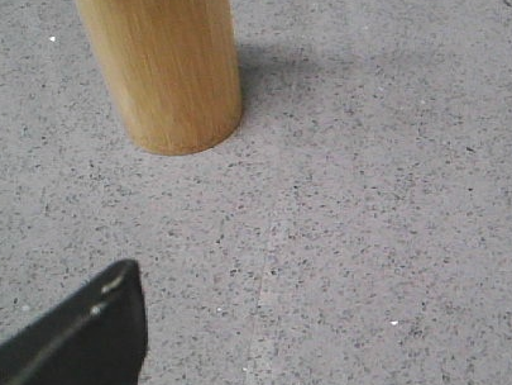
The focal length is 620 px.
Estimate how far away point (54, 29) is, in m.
0.490
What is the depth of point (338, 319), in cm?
32.0
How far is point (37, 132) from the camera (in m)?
0.412
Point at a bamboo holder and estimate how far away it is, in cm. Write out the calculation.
Location: (154, 13)
Edge pixels: (95, 53), (229, 4)
Apparent size = sqrt((229 - 95)^2 + (53 - 4)^2) = 143 px
Actual size: about 7.8 cm
Distance = focal length * actual size / apparent size = 620 * 7.8 / 143 = 33.8 cm
